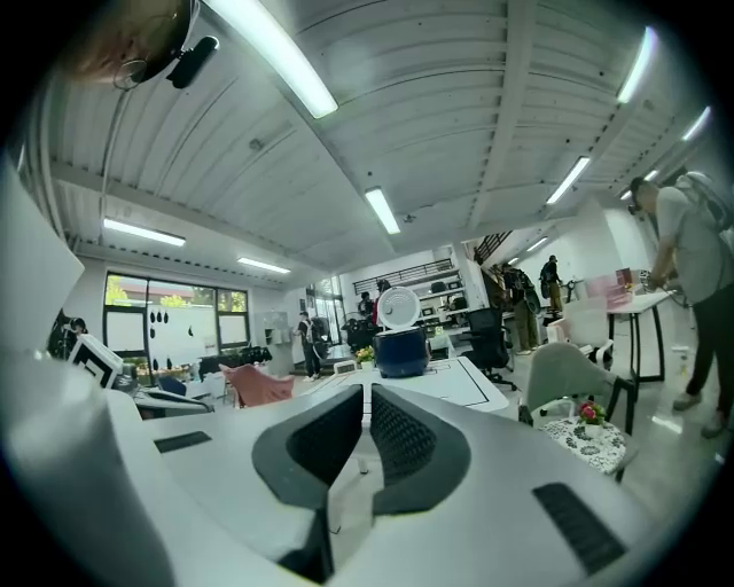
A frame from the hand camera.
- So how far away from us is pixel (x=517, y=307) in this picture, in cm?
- 248.1 centimetres
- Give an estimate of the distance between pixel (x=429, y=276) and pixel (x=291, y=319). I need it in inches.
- 166.6 inches
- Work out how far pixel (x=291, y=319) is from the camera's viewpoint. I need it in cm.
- 523.0 centimetres
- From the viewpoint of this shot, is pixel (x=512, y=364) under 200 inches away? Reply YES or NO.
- YES
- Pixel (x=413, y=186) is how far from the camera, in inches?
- 87.7 inches
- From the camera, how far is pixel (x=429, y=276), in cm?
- 352.3 centimetres
